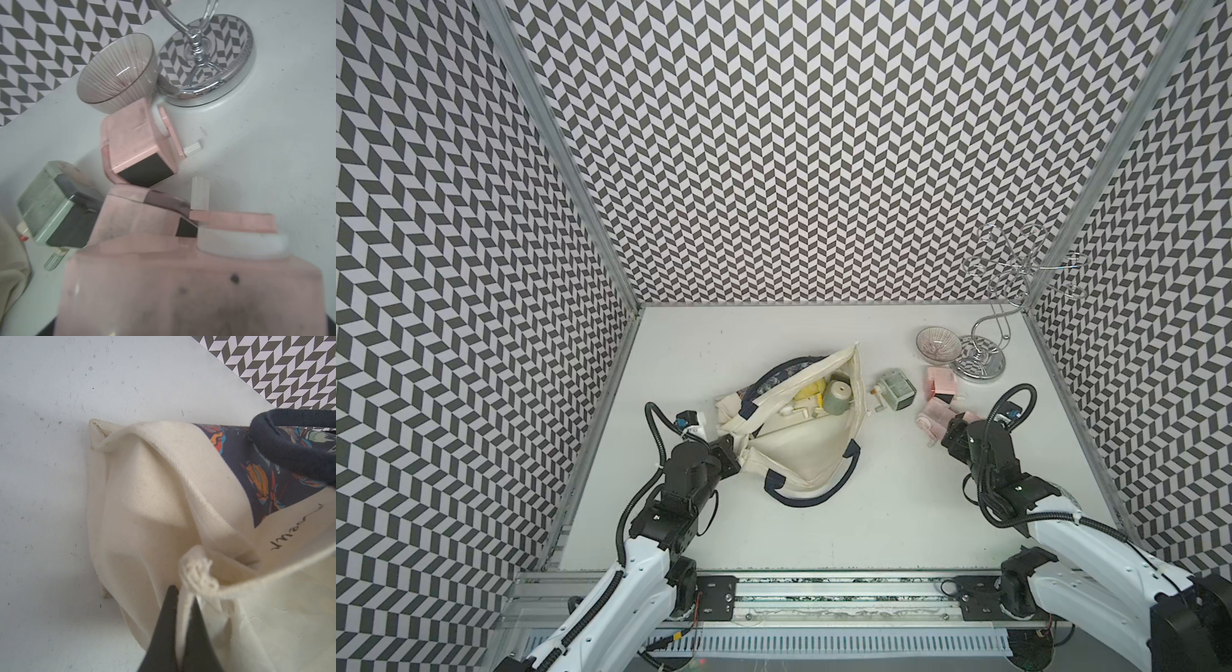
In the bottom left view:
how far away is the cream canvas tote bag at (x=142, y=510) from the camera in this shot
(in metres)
0.109 metres
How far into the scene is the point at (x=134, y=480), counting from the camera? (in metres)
0.107 metres
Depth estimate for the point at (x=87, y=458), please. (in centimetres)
21.6 centimetres
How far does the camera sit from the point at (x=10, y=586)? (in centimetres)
13.7 centimetres
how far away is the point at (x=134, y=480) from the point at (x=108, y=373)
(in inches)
10.0 inches
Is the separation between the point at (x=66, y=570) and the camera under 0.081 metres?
no
